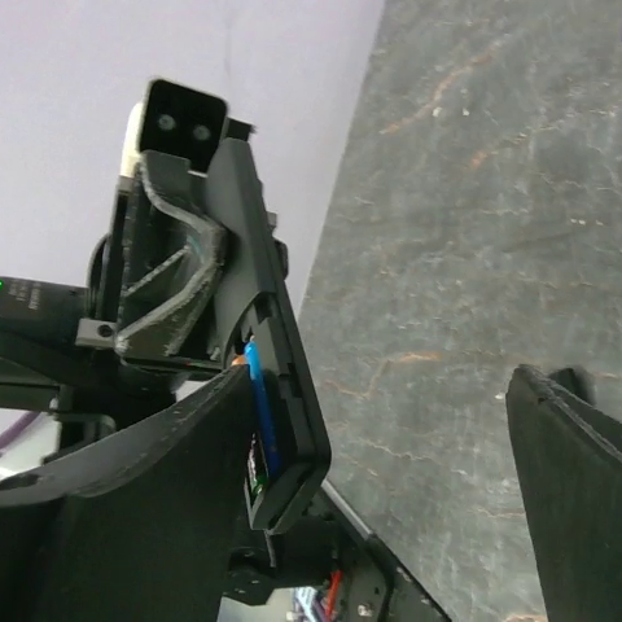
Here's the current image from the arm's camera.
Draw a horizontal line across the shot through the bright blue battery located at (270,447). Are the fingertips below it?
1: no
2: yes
1
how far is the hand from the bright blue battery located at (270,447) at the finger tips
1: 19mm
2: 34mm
2
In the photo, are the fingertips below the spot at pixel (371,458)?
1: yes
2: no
2
